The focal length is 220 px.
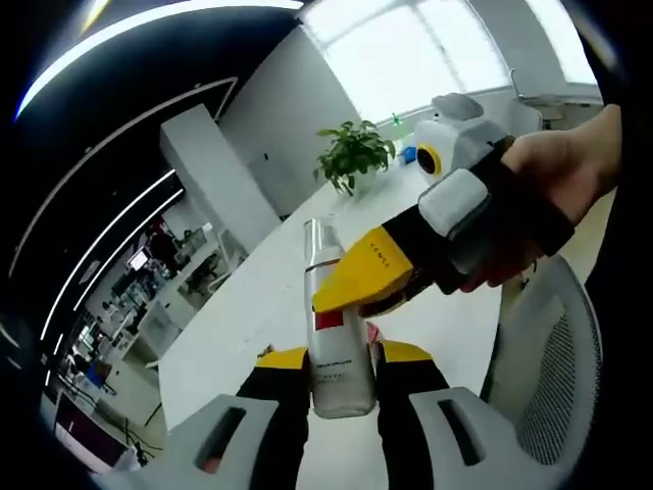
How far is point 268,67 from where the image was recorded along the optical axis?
6.943ft

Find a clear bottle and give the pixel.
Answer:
[336,336]

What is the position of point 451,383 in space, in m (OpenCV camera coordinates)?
(0.178, 0.204, 0.235)

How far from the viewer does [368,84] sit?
1.840 meters

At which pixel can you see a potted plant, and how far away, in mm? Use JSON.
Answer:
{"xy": [353, 153], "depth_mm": 866}

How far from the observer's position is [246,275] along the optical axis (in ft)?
3.248

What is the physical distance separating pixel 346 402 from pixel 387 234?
79 millimetres

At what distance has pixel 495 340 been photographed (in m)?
0.244

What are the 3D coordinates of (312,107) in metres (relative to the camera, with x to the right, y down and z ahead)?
(-0.233, -1.731, 2.324)

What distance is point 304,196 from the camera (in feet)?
11.329

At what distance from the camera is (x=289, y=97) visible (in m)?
2.344

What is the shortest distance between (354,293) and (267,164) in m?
3.741

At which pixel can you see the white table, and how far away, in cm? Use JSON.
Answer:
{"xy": [255, 296], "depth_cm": 76.6}

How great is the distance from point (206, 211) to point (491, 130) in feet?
11.158

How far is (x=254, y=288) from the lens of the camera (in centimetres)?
82.9

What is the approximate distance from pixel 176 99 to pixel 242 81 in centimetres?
113.4

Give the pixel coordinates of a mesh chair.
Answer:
(545,357)

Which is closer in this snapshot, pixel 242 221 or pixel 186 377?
pixel 186 377

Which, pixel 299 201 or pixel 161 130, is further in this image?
pixel 299 201

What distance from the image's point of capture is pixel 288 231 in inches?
46.21

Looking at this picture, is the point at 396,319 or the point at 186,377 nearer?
the point at 396,319
